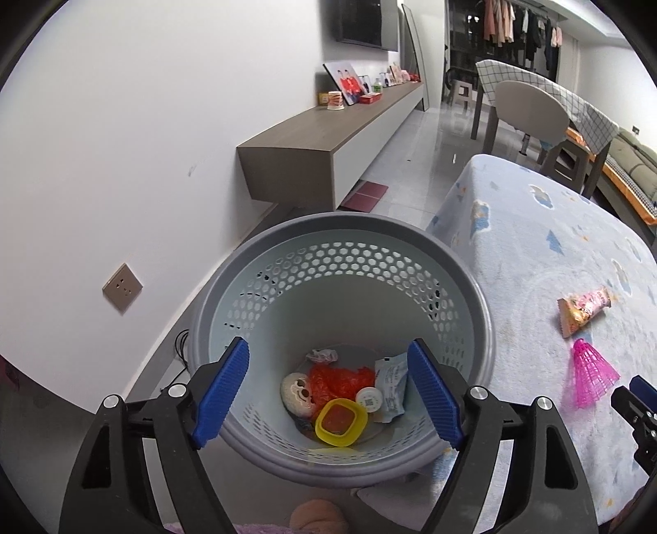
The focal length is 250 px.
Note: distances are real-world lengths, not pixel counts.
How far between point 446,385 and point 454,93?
4.327 metres

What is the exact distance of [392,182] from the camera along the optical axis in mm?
1186

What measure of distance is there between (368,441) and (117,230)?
0.639m

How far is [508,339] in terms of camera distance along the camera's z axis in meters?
0.185

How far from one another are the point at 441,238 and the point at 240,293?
0.521m

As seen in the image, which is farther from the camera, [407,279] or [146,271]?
[146,271]

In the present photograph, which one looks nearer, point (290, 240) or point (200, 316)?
point (200, 316)

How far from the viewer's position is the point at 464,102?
278.6 centimetres

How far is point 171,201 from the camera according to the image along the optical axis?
20.75 inches

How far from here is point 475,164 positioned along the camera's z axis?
0.417 meters

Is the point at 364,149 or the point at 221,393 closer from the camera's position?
the point at 221,393

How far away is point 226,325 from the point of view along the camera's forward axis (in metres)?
0.238

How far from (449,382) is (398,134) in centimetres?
208.4

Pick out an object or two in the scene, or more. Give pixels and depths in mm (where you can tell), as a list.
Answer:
- yellow lid [341,422]: 322 mm
- white cap [368,399]: 329 mm
- wrapper [583,306]
- basket [485,329]: 173 mm
- rug [534,247]: 260 mm
- pale packet [392,380]: 340 mm

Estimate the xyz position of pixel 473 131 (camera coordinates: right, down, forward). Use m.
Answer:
(1.302, -1.296, 1.728)

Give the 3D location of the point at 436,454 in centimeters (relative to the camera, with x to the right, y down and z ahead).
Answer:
(6.9, 11.5, 12.0)

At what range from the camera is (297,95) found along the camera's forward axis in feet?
2.724

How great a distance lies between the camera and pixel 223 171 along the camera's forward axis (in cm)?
66.3
